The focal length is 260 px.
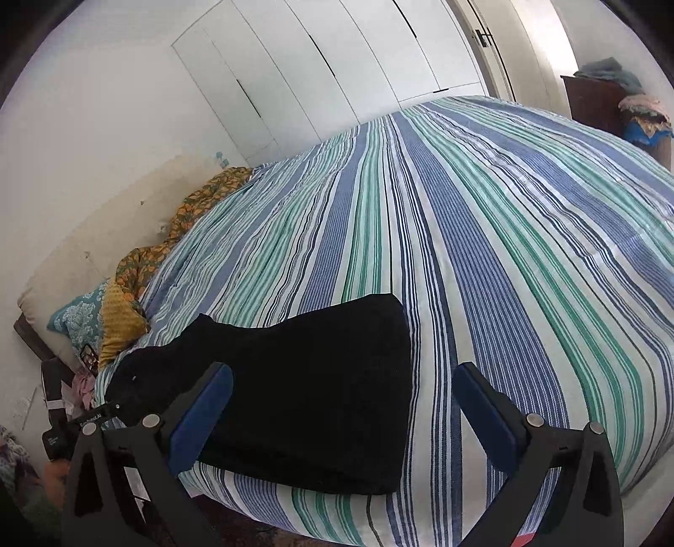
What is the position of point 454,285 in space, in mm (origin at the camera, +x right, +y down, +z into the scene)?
(115, -4, 244)

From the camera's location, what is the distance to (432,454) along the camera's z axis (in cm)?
13.6

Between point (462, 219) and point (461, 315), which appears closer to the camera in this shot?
point (461, 315)

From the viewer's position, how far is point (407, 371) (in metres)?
0.19

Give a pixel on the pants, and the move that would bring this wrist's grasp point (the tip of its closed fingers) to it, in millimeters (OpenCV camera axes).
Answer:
(303, 396), offset (-32, 56, 79)

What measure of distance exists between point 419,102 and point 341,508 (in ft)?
7.98

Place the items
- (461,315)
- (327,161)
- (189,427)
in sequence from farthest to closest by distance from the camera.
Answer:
(327,161) → (461,315) → (189,427)

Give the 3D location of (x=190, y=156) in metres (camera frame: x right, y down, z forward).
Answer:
(-1.031, -0.915, 1.401)

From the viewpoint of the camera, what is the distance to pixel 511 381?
149 mm

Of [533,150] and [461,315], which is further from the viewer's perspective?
[533,150]

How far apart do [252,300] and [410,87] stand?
2203mm

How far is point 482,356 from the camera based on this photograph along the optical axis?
0.565 ft

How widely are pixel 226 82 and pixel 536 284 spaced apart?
8.931ft

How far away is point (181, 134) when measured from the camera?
4.915ft

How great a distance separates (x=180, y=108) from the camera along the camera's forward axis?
58.71 inches

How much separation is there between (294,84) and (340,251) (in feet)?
7.16

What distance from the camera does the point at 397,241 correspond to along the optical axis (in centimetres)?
35.7

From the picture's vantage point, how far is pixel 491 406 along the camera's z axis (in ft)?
0.23
